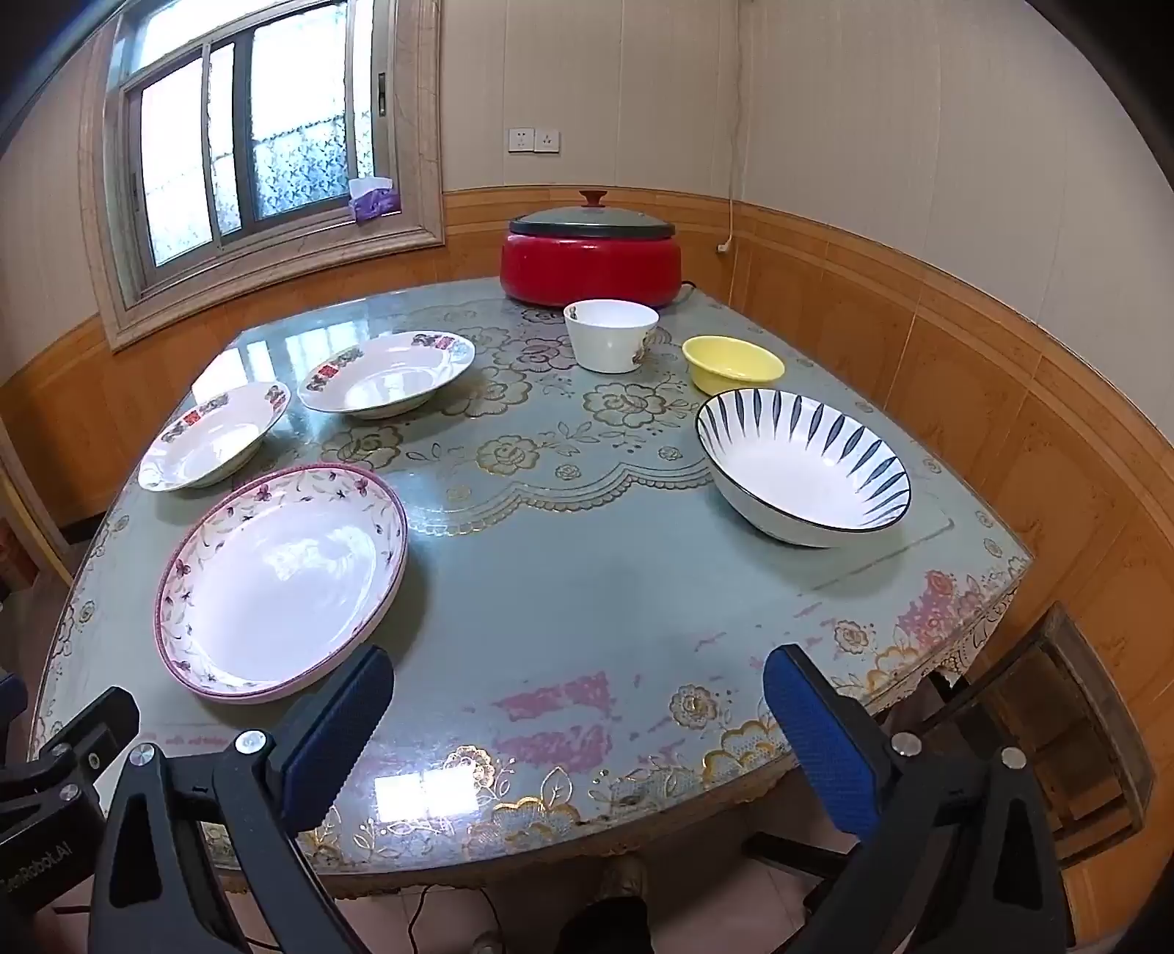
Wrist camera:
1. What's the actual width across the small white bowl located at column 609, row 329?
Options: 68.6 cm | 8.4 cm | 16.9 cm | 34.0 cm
8.4 cm
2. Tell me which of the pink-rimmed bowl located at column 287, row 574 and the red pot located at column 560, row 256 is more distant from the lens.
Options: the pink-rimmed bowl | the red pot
the red pot
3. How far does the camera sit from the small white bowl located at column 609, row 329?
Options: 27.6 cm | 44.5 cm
44.5 cm
